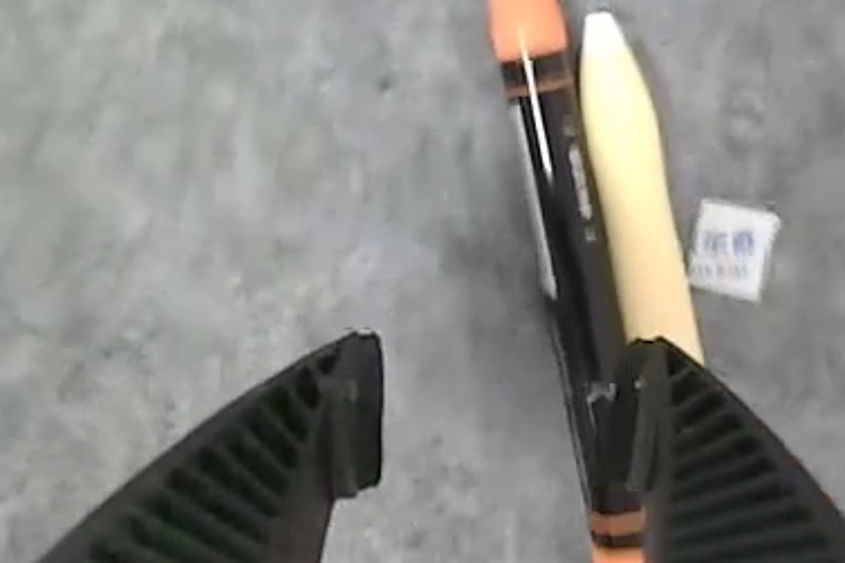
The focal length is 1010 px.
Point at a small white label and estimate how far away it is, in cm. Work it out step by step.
Location: (734, 245)
Edges: (722, 295), (741, 208)
Size in the image = √((741 − 722)² + (295 − 208)²) = 89 px
Real size ≈ 1.4 cm
Depth = focal length × real size ÷ size in the image = 1010 × 1.4 ÷ 89 = 15.9 cm
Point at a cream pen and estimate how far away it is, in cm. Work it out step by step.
Location: (635, 194)
Edges: (600, 197), (666, 184)
Size in the image = √((666 − 600)² + (197 − 184)²) = 67 px
Real size ≈ 1.0 cm
Depth = focal length × real size ÷ size in the image = 1010 × 1.0 ÷ 67 = 15.1 cm
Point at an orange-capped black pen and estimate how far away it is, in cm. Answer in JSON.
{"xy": [545, 182], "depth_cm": 14.7}
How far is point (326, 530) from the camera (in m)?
0.113
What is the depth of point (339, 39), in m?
0.148
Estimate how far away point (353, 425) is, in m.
0.114
